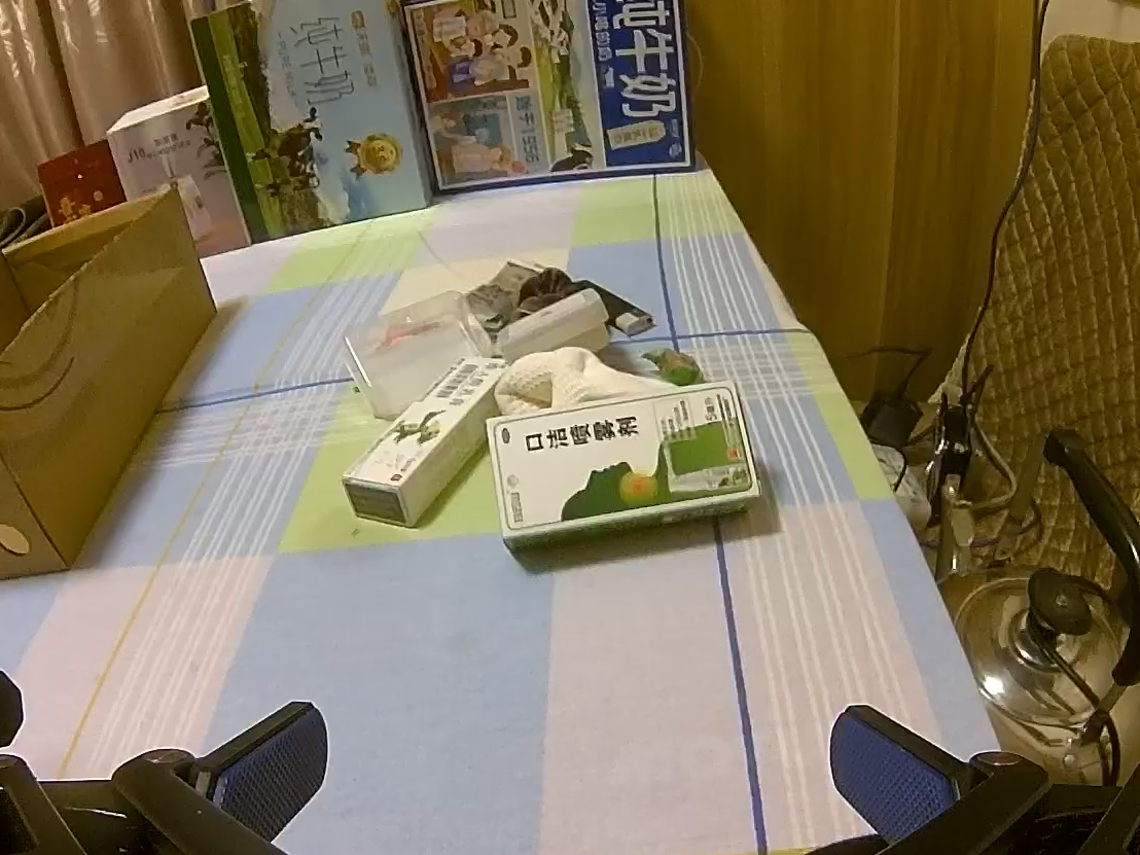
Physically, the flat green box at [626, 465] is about 11.5 centimeters in length.
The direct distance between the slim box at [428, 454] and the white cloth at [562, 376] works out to 7.9 centimeters.
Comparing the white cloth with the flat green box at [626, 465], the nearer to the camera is the flat green box.
